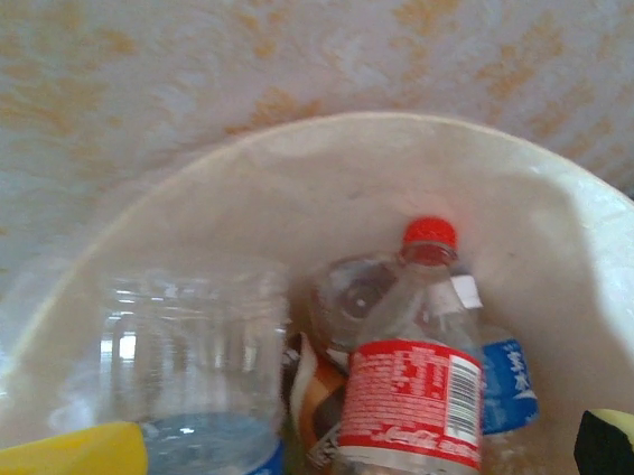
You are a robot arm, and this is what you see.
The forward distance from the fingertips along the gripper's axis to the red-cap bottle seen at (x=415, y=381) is 74 millimetres.
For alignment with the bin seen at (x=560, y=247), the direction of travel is right.
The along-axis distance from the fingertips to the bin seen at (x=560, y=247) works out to 131 millimetres.
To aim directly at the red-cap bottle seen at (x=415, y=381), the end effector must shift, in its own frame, down.
